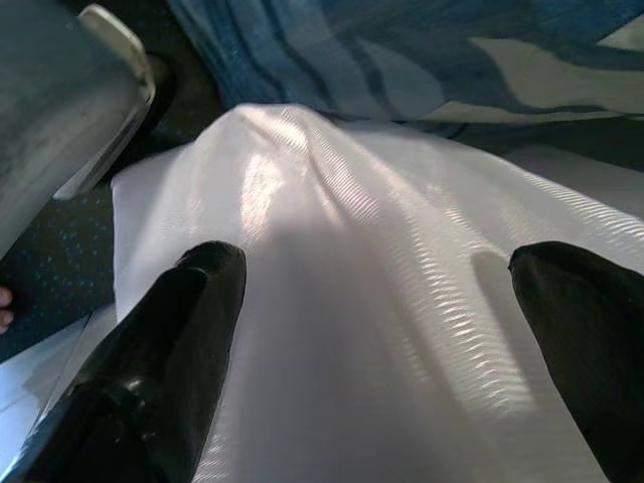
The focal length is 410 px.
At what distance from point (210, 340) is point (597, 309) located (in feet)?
0.23

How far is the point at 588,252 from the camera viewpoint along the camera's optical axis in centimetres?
8.3

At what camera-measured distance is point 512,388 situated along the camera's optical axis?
0.09m

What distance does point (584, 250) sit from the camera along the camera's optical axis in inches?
3.34

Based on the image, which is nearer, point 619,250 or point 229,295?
point 229,295

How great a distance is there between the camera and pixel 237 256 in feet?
0.33

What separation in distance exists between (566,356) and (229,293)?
0.07 meters

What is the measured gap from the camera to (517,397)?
8.8cm

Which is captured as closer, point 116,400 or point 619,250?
point 116,400

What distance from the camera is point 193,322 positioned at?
0.07m

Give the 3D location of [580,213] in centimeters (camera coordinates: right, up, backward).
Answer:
(9.1, 0.8, -14.4)

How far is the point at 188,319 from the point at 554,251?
7.7 cm

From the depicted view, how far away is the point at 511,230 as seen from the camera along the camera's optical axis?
14.1 cm

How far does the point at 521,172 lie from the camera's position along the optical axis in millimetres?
168

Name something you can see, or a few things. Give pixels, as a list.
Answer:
- ribbed white sheet [352, 253]

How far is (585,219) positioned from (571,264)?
2.92 inches

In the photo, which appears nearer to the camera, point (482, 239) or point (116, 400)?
point (116, 400)

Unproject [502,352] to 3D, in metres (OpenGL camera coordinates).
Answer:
(0.042, -0.027, -0.095)
